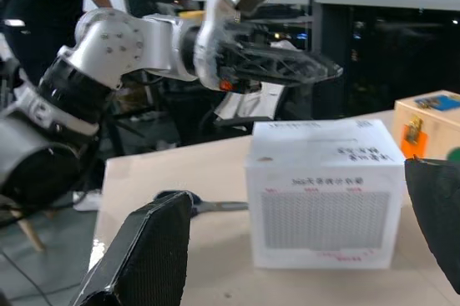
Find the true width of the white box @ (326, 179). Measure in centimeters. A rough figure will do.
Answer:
16cm
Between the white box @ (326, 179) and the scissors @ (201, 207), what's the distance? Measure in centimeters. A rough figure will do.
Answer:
23cm
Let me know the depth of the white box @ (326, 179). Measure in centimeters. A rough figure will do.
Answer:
33cm
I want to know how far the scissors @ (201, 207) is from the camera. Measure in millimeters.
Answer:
490mm
